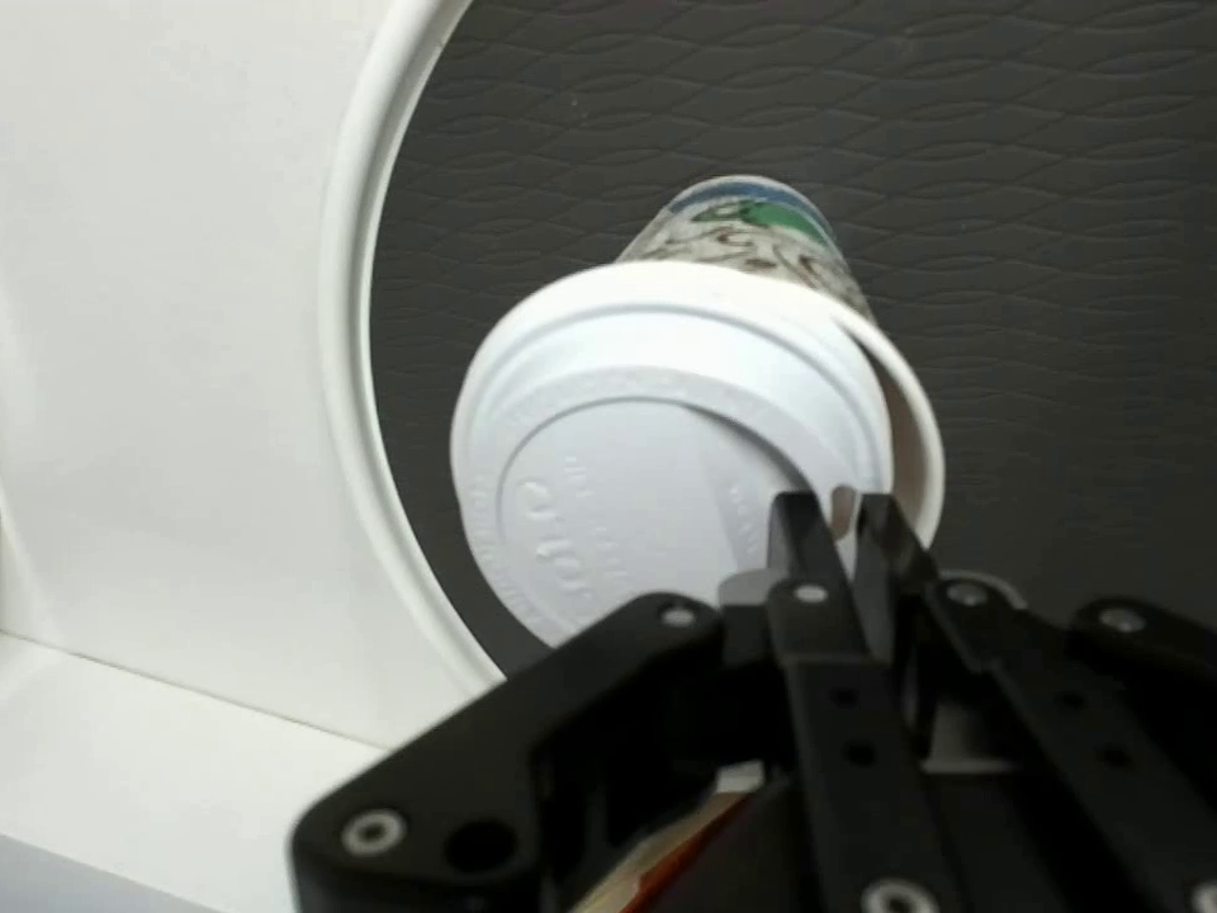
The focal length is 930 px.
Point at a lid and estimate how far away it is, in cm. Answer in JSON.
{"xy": [664, 401], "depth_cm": 16.0}
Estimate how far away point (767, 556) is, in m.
0.168
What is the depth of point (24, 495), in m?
0.459
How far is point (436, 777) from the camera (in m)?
0.091
